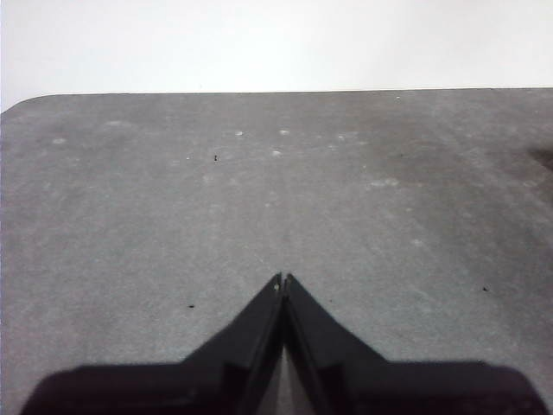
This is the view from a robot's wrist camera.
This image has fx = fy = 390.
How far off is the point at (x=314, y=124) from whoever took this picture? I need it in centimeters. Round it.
58 cm
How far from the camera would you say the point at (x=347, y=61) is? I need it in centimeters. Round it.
69 cm
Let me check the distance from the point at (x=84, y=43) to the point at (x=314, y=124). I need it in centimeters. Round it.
40 cm
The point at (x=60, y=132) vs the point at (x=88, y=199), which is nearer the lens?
the point at (x=88, y=199)
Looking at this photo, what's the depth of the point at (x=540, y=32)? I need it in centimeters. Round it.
69 cm
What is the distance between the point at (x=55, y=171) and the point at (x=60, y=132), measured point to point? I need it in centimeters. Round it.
12 cm
